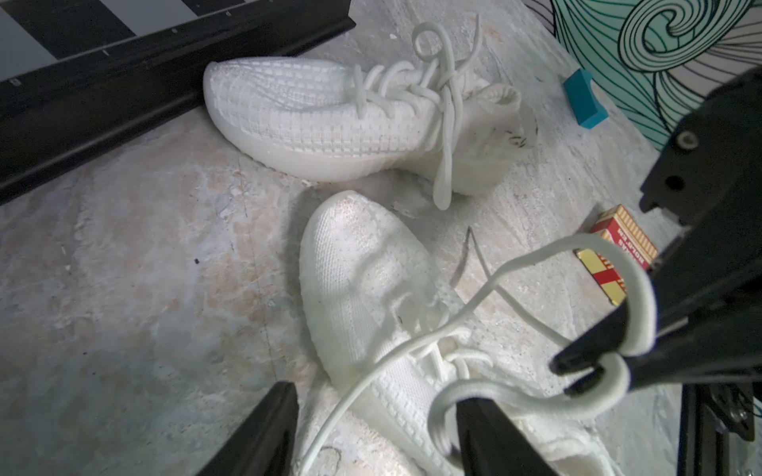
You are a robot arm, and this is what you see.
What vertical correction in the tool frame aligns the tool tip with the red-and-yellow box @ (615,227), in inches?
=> down 1.1
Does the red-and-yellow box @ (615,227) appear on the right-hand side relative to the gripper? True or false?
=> true
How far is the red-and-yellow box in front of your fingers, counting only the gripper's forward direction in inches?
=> 8.0
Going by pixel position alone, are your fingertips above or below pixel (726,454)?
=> above
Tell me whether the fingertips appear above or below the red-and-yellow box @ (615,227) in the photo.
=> below
